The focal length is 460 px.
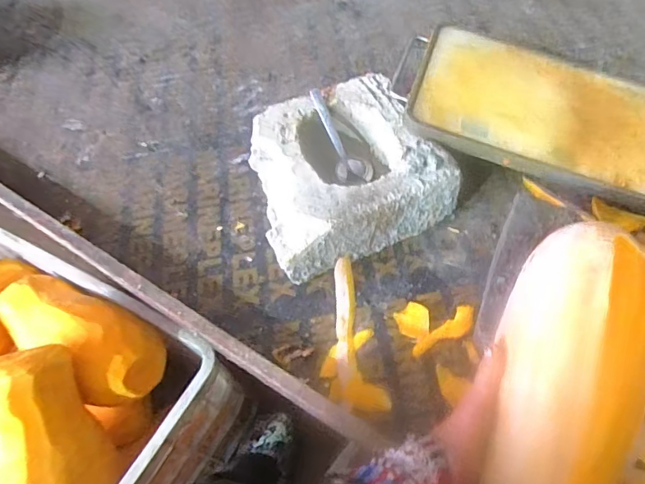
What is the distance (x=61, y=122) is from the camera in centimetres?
88.0

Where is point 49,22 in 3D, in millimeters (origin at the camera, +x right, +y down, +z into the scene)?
(-607, -497, 1143)

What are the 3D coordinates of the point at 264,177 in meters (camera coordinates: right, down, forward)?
(-0.082, -0.095, 0.692)

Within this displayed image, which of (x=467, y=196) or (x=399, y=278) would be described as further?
(x=467, y=196)

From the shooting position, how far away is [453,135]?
60.4cm

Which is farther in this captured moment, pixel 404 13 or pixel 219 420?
pixel 404 13

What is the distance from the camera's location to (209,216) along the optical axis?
0.723m

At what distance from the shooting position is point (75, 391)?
62.4 centimetres

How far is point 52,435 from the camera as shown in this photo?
0.622 m

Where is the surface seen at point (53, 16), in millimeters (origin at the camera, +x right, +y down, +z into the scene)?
(-613, -524, 1170)

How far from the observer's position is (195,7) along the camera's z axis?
3.488 feet

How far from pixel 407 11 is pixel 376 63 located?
19.0cm

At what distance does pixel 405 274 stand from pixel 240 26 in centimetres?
68.2

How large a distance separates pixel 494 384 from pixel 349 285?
257 millimetres

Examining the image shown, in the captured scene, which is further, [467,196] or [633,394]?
[467,196]

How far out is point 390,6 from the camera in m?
0.996

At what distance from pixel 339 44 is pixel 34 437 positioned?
803mm

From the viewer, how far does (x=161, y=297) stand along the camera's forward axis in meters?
0.620

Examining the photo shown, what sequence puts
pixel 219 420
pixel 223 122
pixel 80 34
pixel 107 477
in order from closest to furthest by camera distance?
pixel 107 477 < pixel 219 420 < pixel 223 122 < pixel 80 34

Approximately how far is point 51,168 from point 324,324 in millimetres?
549

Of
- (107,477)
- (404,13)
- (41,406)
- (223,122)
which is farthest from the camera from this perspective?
(404,13)

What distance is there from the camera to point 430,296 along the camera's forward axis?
59.9 cm

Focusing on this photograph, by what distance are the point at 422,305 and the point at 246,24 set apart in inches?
29.04
